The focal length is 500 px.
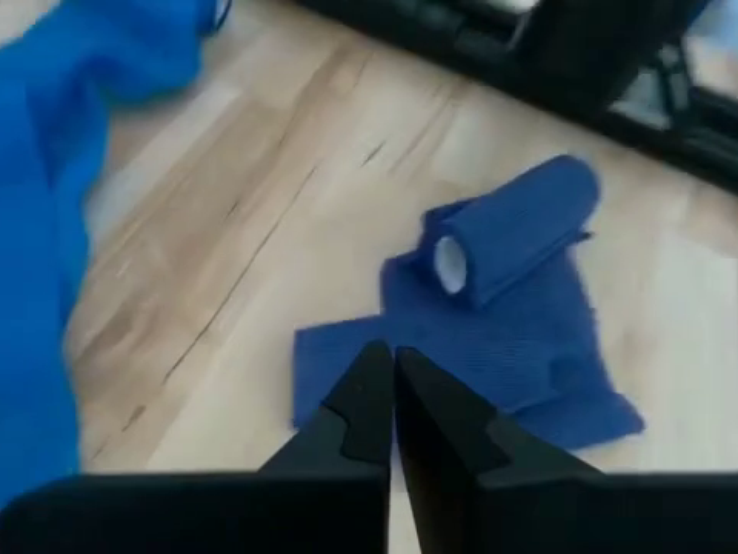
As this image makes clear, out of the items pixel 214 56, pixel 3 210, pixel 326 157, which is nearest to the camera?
pixel 3 210

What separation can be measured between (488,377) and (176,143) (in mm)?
182

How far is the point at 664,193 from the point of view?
29.9 centimetres

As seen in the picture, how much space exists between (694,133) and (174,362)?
318 millimetres

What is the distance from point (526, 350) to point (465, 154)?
0.121 metres

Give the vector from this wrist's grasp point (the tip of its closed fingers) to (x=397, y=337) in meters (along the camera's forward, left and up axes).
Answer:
(0.096, -0.006, -0.006)

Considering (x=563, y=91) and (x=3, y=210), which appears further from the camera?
(x=563, y=91)

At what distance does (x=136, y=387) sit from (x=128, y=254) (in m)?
0.059

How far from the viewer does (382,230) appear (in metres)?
0.239

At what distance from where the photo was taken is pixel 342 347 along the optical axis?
0.199 meters

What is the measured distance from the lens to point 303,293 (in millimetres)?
211

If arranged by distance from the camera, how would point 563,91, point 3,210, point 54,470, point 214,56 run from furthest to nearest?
point 563,91, point 214,56, point 3,210, point 54,470

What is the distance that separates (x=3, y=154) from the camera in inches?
7.72

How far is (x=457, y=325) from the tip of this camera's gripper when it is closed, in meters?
0.111

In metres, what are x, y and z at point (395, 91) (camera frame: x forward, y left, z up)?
(0.298, -0.016, 0.111)

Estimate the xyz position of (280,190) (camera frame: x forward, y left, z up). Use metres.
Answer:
(0.239, 0.043, 0.042)

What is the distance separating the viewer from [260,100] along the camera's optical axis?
0.269 m

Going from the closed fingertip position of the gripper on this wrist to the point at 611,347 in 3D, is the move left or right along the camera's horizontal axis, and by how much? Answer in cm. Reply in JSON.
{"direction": "right", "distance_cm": 10.5}

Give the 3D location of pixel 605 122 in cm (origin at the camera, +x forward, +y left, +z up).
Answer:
(30.9, -14.3, 9.4)

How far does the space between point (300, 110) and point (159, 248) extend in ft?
0.377

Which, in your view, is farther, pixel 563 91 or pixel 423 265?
pixel 563 91

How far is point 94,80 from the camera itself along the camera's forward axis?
0.718 feet

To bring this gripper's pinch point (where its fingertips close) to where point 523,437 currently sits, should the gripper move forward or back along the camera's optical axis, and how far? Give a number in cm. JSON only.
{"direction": "back", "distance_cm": 4.2}

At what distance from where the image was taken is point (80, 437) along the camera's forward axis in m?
0.162

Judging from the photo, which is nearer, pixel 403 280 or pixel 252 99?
pixel 403 280

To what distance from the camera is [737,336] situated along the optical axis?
0.251 metres

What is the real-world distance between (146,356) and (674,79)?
327 millimetres
